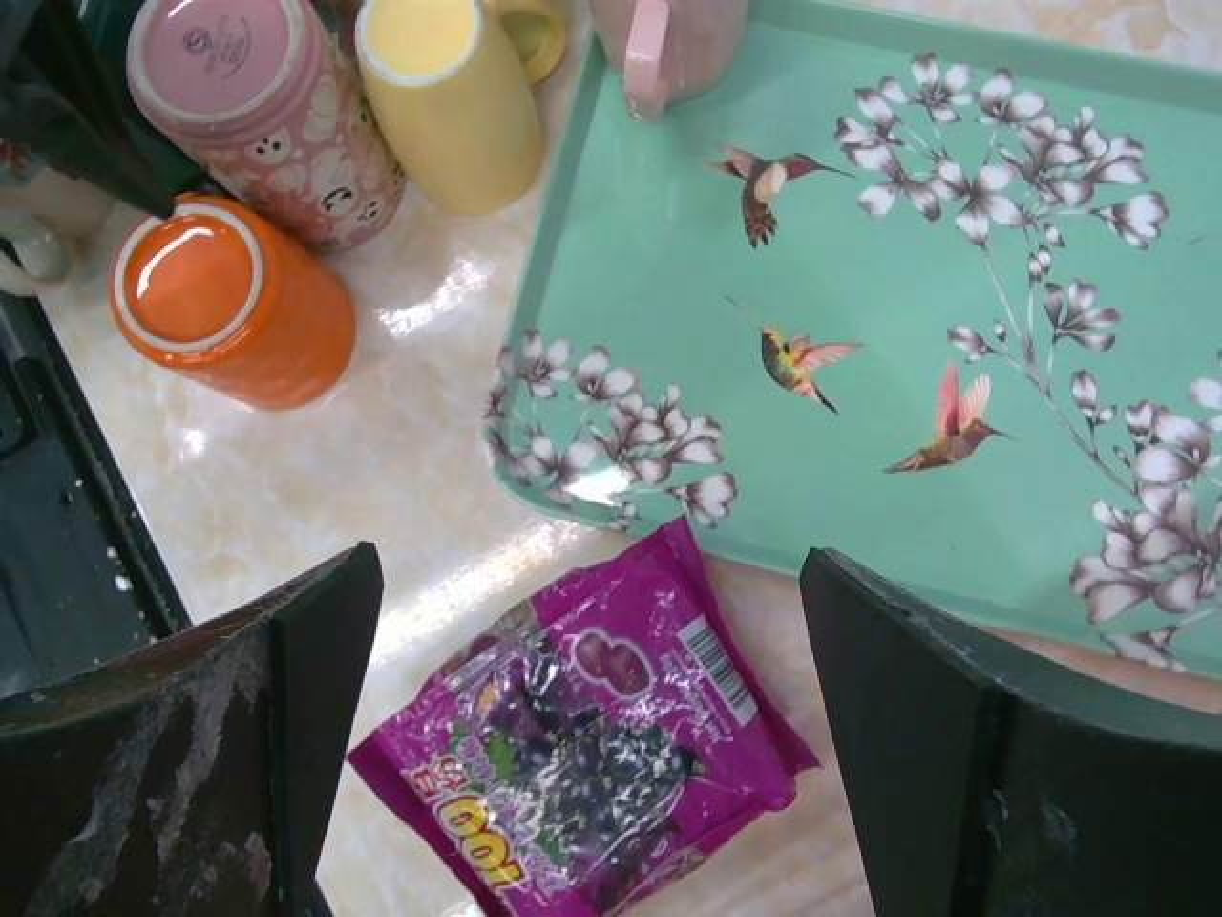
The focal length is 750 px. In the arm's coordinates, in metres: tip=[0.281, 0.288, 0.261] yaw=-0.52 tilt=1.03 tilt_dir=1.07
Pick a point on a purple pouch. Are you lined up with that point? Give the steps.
Purple pouch: pixel (600, 740)
Spot straight below the gripper: (612, 577)
Error right in the image: about -0.004 m
Error up in the image: about -0.069 m
Image right, in the arm's axes = (cos(yaw), sin(yaw)) = (cos(-0.52), sin(-0.52)) = (0.868, -0.497)
Image up, in the arm's axes = (-sin(yaw), cos(yaw)) = (0.497, 0.868)
Move = error right * image right + error up * image up = -0.004 * (0.868, -0.497) + (-0.069) * (0.497, 0.868) = (-0.038, -0.058) m
Target = tip + move = (0.281, 0.288) + (-0.038, -0.058) = (0.243, 0.230) m
Distance to move = sqrt((-0.038)^2 + (-0.058)^2) = 0.069 m
Lined up (within 0.02 m)? 0.069 >= 0.02, so no
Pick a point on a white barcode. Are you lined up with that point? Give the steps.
White barcode: pixel (697, 635)
Spot straight below the gripper: (612, 577)
Error right in the image: about 0.037 m
Error up in the image: about -0.025 m
Image right, in the arm's axes = (cos(yaw), sin(yaw)) = (cos(-0.52), sin(-0.52)) = (0.868, -0.497)
Image up, in the arm's axes = (-sin(yaw), cos(yaw)) = (0.497, 0.868)
Move = error right * image right + error up * image up = 0.037 * (0.868, -0.497) + (-0.025) * (0.497, 0.868) = (0.020, -0.040) m
Target = tip + move = (0.281, 0.288) + (0.020, -0.040) = (0.301, 0.248) m
Distance to move = sqrt(0.020^2 + (-0.040)^2) = 0.045 m
Lined up (within 0.02 m)? 0.045 >= 0.02, so no
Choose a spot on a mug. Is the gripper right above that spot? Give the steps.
Mug: pixel (443, 67)
Spot straight below the gripper: (612, 577)
Error right in the image: about -0.072 m
Error up in the image: about 0.216 m
Image right, in the arm's axes = (cos(yaw), sin(yaw)) = (cos(-0.52), sin(-0.52)) = (0.868, -0.497)
Image up, in the arm's axes = (-sin(yaw), cos(yaw)) = (0.497, 0.868)
Move = error right * image right + error up * image up = -0.072 * (0.868, -0.497) + 0.216 * (0.497, 0.868) = (0.045, 0.223) m
Target = tip + move = (0.281, 0.288) + (0.045, 0.223) = (0.326, 0.511) m
Distance to move = sqrt(0.045^2 + 0.223^2) = 0.227 m
Lined up (within 0.02 m)? 0.227 >= 0.02, so no
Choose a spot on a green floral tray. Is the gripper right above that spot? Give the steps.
Green floral tray: pixel (930, 362)
Spot straight below the gripper: (612, 577)
Error right in the image: about 0.166 m
Error up in the image: about 0.112 m
Image right, in the arm's axes = (cos(yaw), sin(yaw)) = (cos(-0.52), sin(-0.52)) = (0.868, -0.497)
Image up, in the arm's axes = (-sin(yaw), cos(yaw)) = (0.497, 0.868)
Move = error right * image right + error up * image up = 0.166 * (0.868, -0.497) + 0.112 * (0.497, 0.868) = (0.200, 0.015) m
Target = tip + move = (0.281, 0.288) + (0.200, 0.015) = (0.481, 0.303) m
Distance to move = sqrt(0.200^2 + 0.015^2) = 0.201 m
Lined up (within 0.02 m)? 0.201 >= 0.02, so no
